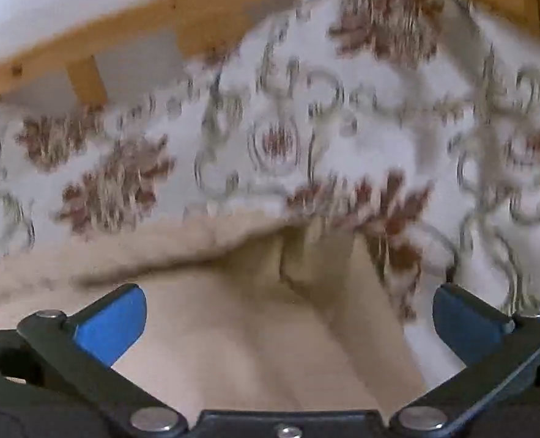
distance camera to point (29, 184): 59.5 cm
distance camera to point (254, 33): 62.9 cm
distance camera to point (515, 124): 33.1 cm
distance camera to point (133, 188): 49.4 cm
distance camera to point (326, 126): 43.6 cm
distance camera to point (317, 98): 46.6 cm
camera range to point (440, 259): 26.3 cm
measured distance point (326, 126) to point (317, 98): 4.8 cm
